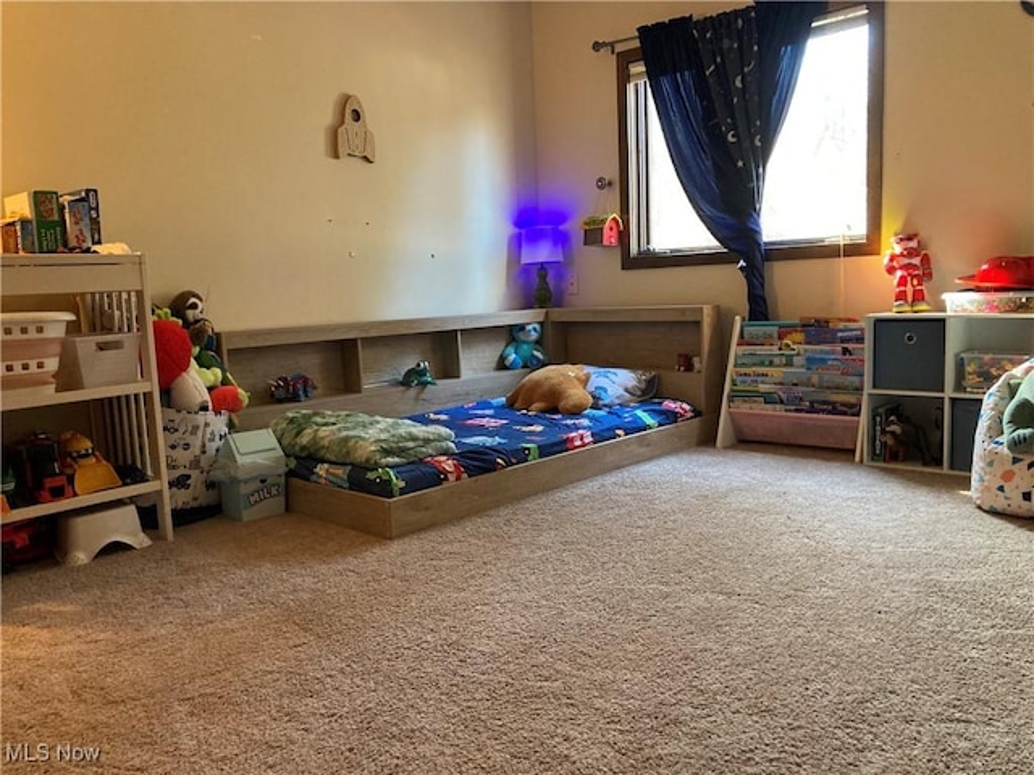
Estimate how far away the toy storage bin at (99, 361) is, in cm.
263.5
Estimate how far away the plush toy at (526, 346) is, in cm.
465.2
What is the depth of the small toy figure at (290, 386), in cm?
363.1
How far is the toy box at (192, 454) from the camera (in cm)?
294.1
